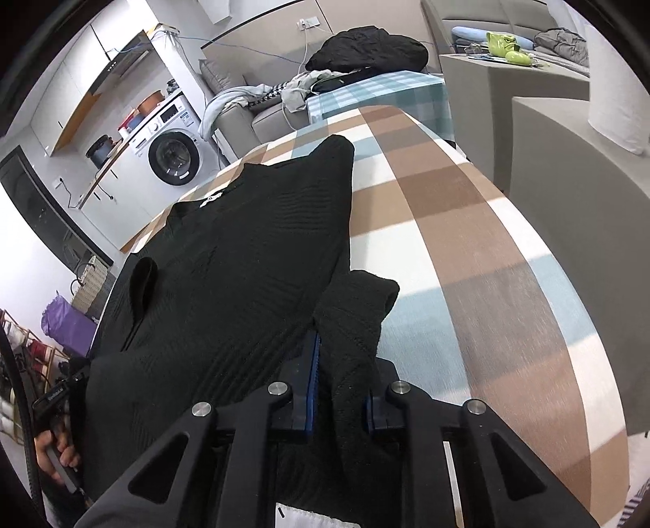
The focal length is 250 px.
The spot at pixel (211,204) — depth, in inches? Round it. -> 14 in.
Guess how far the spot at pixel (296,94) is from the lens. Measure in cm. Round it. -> 115 cm.
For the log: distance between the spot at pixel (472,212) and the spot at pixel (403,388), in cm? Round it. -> 16 cm.
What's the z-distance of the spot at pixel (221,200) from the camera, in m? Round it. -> 0.34 m.
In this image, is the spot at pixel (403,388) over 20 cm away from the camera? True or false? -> False.
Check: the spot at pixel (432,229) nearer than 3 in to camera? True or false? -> False.
